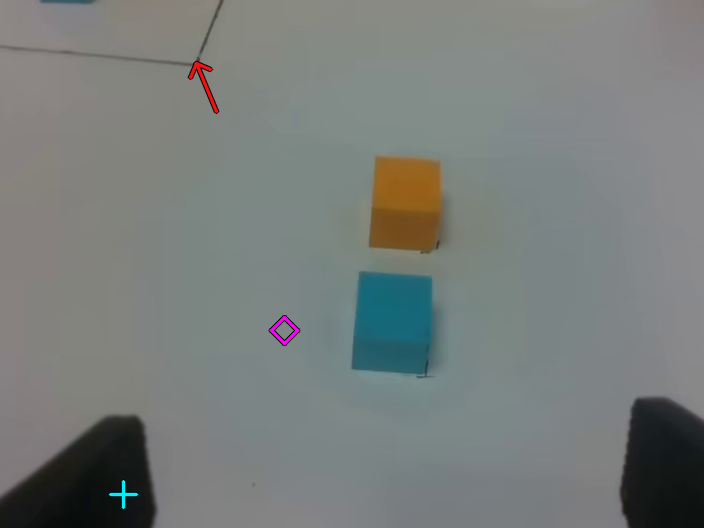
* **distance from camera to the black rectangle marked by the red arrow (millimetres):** 531
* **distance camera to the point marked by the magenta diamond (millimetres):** 407
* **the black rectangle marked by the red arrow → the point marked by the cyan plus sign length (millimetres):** 470
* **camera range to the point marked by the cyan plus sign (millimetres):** 107
